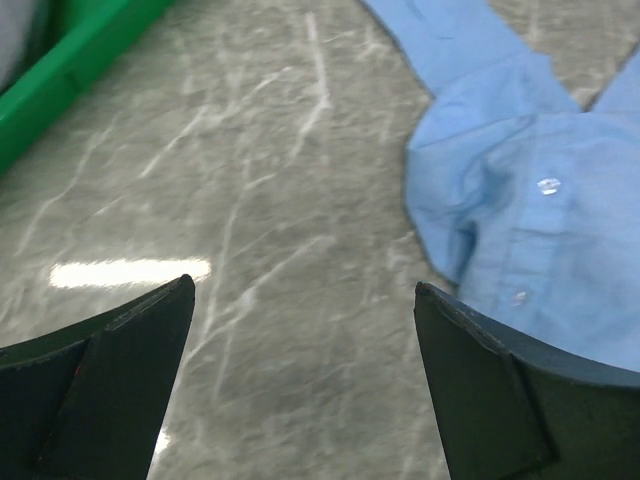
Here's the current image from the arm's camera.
What lateral correction lines the TCP up with the blue cloth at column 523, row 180? -> right by 6.1 in
Forward gap along the gripper's pointing direction between gripper tips and the blue cloth? -> 5.4 in
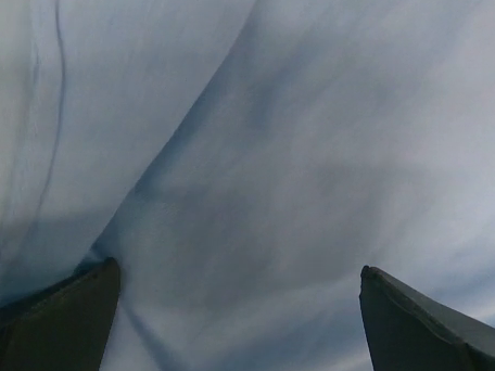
Forward gap along the gripper's pointing direction between gripper tips and the wrinkled cloth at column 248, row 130? -> 1.6 in
